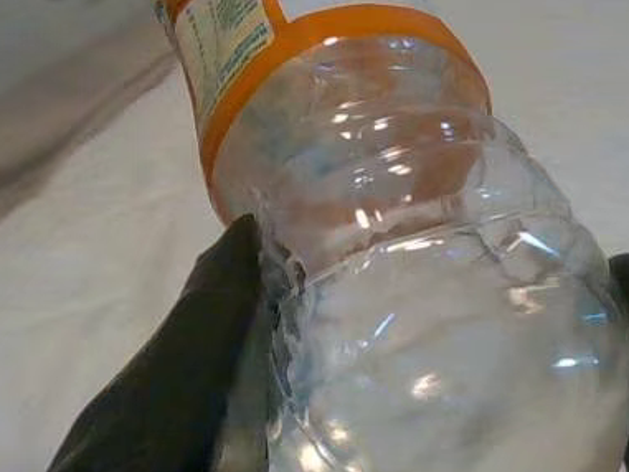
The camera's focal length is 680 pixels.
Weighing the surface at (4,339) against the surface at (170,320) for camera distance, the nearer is the surface at (170,320).
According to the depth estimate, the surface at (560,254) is 3.2 in from the camera.
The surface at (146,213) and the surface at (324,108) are 18.6 in apart.
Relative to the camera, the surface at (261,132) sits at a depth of 4.0 in.
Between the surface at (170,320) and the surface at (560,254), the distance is 1.9 in.
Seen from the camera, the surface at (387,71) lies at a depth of 3.8 in.
